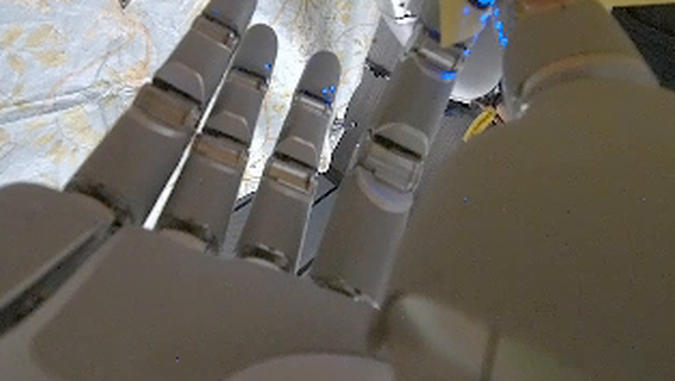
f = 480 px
Operator: What depth does the camera see pixel (22,119) at?
Robot: 54.7 centimetres
Operator: What depth would a depth sensor at the camera report for pixel (158,29)?
Robot: 61.6 centimetres
Operator: How much distance separates the camera from pixel (24,100)?
Robot: 53.3 centimetres
Operator: What depth would a depth sensor at the camera report for pixel (132,44)?
Robot: 60.1 centimetres
